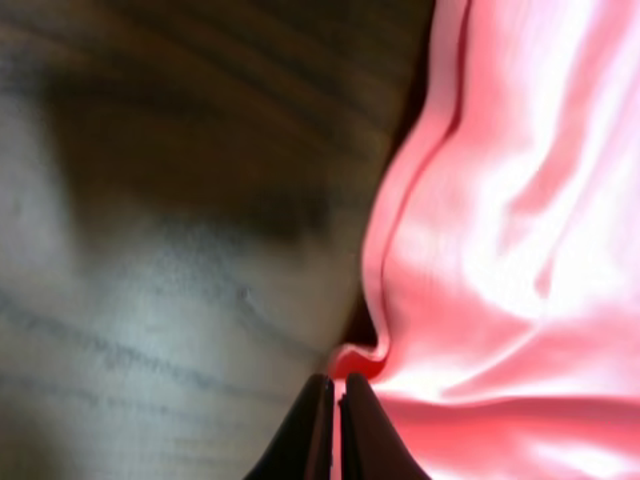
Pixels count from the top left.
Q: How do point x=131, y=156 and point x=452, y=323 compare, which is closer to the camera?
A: point x=131, y=156
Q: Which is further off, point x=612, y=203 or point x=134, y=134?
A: point x=612, y=203
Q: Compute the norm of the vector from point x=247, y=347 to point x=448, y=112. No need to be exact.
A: 9 centimeters
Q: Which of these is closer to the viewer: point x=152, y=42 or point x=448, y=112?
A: point x=152, y=42
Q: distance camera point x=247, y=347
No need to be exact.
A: 13 centimeters
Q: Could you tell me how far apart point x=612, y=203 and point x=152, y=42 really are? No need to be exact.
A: 14 centimeters
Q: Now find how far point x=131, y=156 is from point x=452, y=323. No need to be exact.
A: 10 centimeters
